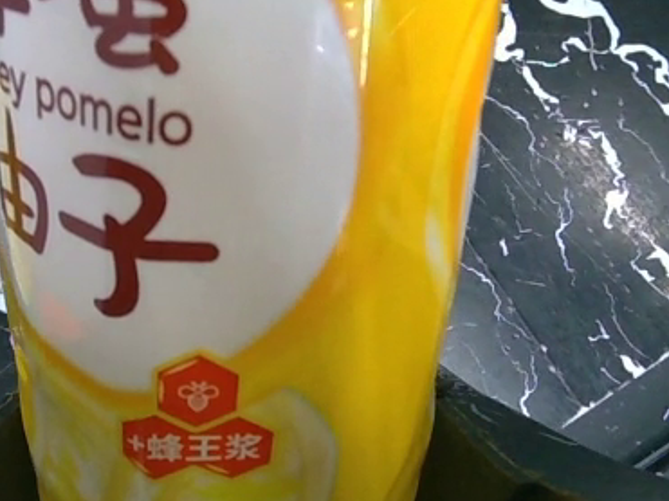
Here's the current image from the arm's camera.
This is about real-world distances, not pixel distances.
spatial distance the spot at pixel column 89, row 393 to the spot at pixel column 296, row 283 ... 2.7 centimetres
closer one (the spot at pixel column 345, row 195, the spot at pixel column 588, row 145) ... the spot at pixel column 345, row 195
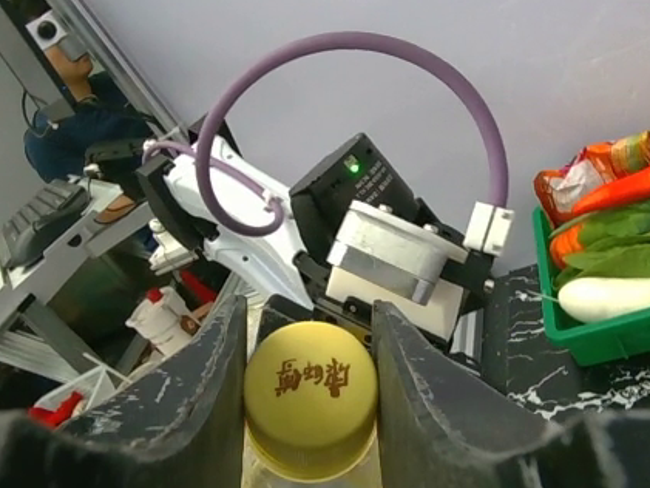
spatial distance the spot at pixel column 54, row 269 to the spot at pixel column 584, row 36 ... 228.4 centimetres
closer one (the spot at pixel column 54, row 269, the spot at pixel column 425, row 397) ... the spot at pixel column 425, row 397
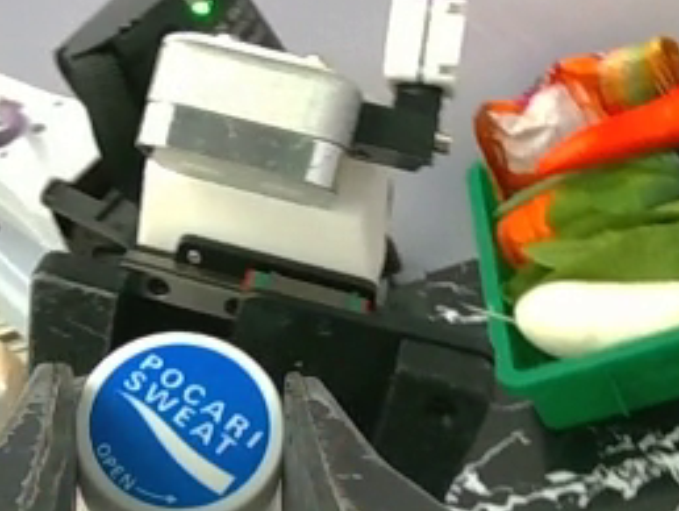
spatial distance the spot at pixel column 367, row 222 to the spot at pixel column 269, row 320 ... 3.2 centimetres
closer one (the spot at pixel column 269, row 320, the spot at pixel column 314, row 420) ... the spot at pixel column 314, row 420
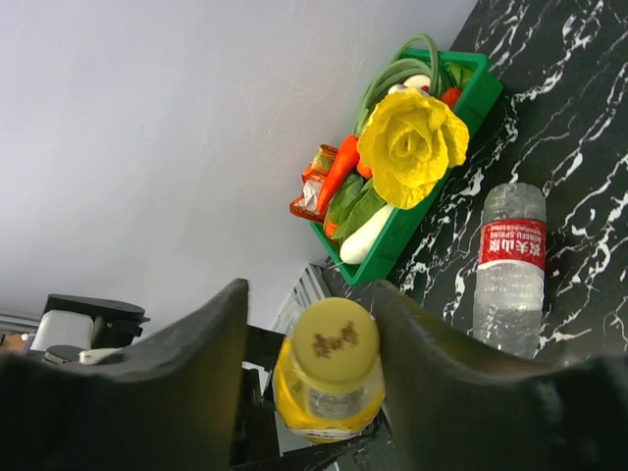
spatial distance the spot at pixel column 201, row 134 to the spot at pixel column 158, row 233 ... 21.3 centimetres
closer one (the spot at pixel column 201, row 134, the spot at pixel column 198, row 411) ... the spot at pixel column 198, row 411
